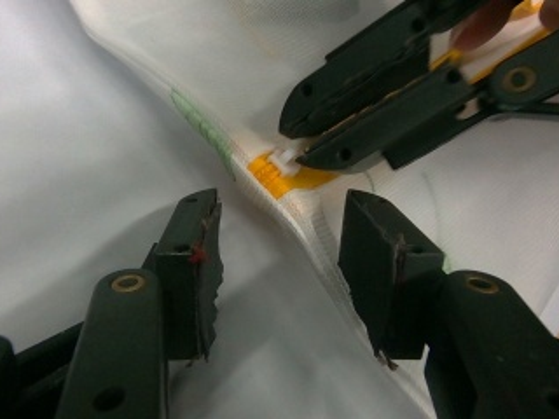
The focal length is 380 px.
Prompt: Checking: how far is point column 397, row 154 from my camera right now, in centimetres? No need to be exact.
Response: around 11 cm

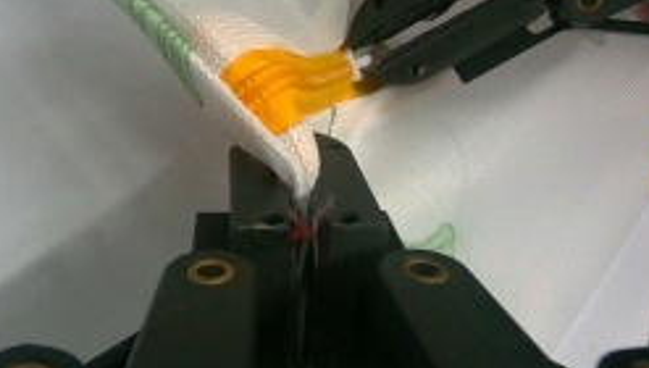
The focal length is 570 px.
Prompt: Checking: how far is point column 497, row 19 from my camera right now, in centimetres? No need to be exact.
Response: around 16 cm

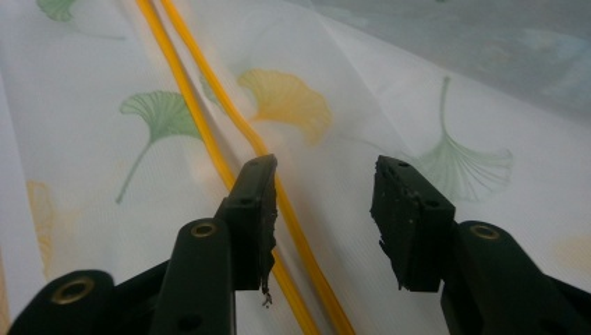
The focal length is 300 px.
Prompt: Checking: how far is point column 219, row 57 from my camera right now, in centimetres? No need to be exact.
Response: around 17 cm

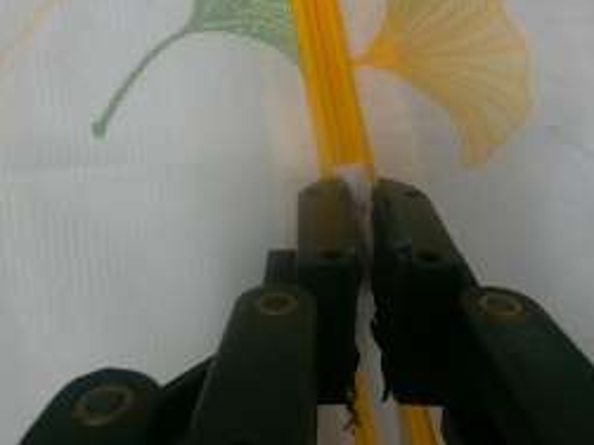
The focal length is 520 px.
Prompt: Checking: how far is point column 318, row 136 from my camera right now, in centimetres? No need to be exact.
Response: around 10 cm

